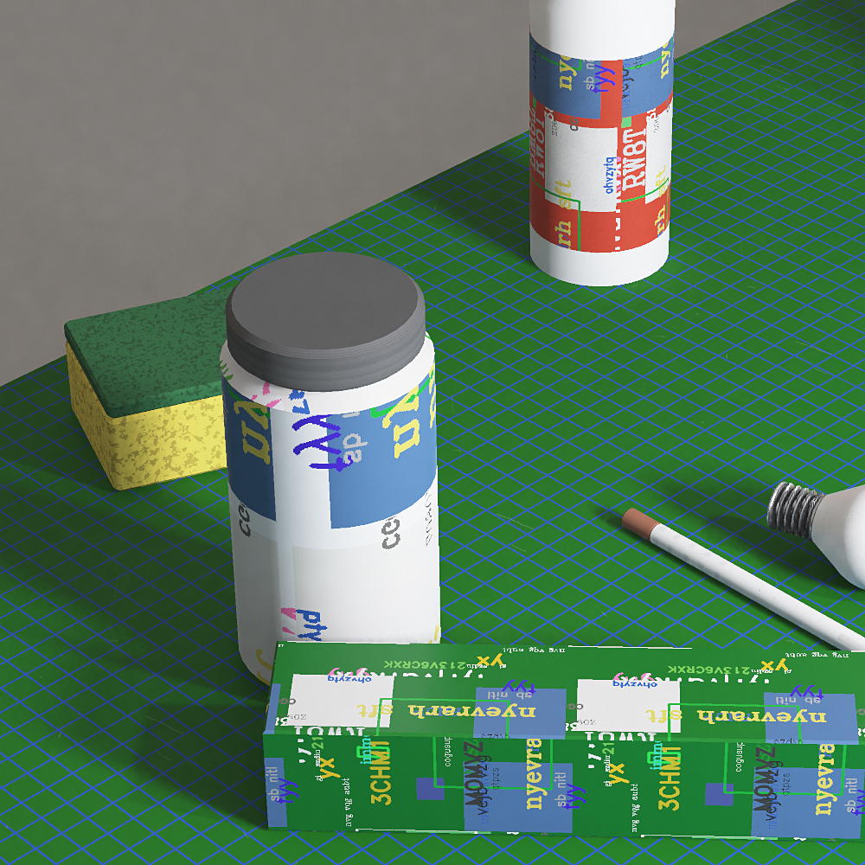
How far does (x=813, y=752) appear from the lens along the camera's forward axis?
0.956 meters

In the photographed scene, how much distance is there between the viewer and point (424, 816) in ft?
3.207

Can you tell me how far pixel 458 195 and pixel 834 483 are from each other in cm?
24.3

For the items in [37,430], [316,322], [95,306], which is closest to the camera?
[316,322]

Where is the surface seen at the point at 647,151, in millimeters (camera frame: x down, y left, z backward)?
(-106, -81, -1217)

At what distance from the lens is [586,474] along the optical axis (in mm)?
1139

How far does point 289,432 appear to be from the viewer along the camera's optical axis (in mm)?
971

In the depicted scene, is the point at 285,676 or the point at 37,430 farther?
the point at 37,430

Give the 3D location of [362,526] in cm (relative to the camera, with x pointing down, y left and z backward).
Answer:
(2.9, 2.1, -99.0)

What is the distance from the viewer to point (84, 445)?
3.804 ft

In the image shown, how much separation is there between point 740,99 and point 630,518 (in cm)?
31.8

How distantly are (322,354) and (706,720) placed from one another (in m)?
0.158

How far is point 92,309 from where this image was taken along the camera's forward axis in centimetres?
267.4

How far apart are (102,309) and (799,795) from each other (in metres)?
1.764

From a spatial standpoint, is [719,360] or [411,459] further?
[719,360]

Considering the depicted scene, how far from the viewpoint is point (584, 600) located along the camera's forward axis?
1.078 m

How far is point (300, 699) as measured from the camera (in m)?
0.974
